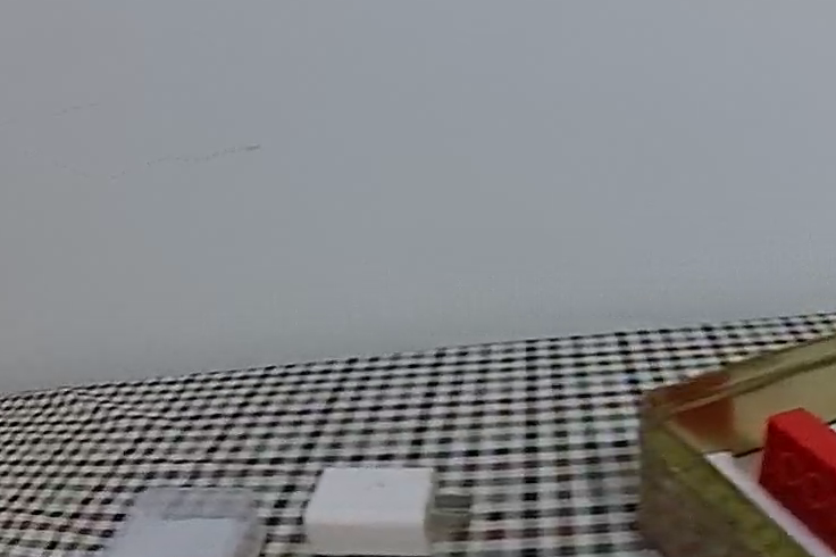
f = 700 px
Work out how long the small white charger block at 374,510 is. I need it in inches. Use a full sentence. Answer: Taking its longest dimension, the small white charger block at 374,510 measures about 2.8 inches.
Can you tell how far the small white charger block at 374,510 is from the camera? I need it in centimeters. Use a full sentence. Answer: The small white charger block at 374,510 lies at roughly 27.5 centimeters from the camera.
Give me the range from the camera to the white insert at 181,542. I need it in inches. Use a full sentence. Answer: Seen from the camera, the white insert at 181,542 lies at a depth of 10.4 inches.
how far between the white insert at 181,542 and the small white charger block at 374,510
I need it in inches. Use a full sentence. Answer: The actual distance between the white insert at 181,542 and the small white charger block at 374,510 is close to 3.3 inches.
